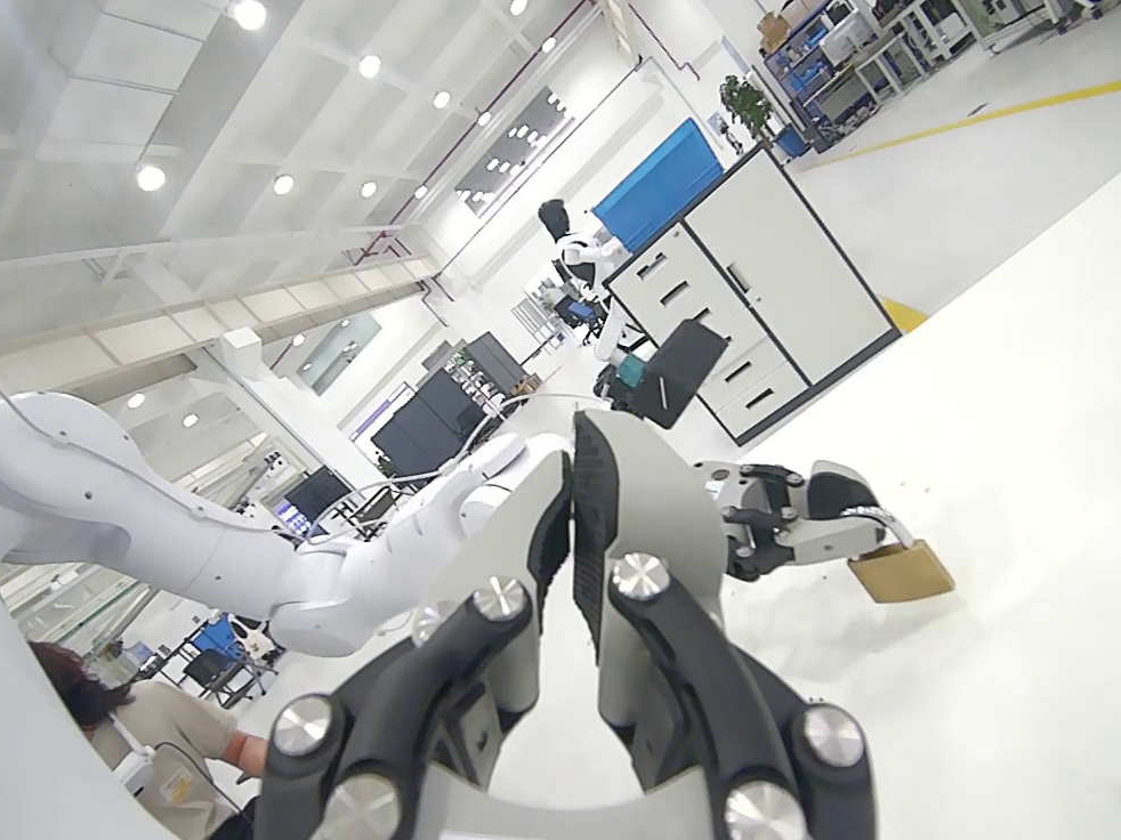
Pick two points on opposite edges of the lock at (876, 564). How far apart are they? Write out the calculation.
Actual size ≈ 3.9 cm
Opposite edges: (857, 579), (914, 539)
Size in pixels = √((914 - 857)² + (579 - 539)²) = 70 px
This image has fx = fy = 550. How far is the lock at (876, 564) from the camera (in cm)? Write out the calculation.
Distance = focal length × actual size / size in pixels = 550 × 3.9 / 70 = 30.6 cm
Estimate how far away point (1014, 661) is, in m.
0.24
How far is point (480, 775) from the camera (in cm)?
8.2
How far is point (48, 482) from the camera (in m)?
0.39
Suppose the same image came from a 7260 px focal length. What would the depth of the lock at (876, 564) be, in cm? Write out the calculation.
Distance = focal length × actual size / size in pixels = 7260 × 3.9 / 70 = 404.5 cm
